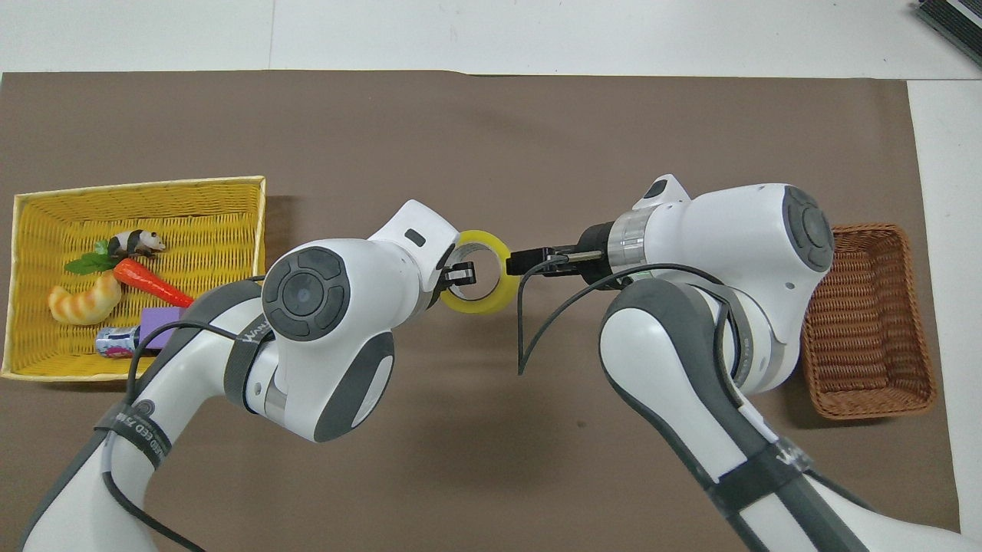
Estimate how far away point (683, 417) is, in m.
0.378
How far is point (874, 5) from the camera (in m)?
0.965
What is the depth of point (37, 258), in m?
0.841
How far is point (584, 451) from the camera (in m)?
0.847
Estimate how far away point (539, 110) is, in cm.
91.5
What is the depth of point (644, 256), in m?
0.501
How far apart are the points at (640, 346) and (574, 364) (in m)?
0.470
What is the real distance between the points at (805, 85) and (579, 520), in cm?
84.5
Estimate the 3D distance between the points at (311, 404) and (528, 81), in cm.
70.7
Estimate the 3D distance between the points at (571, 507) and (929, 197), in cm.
80.3
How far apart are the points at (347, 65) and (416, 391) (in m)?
0.580
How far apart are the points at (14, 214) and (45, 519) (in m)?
0.722
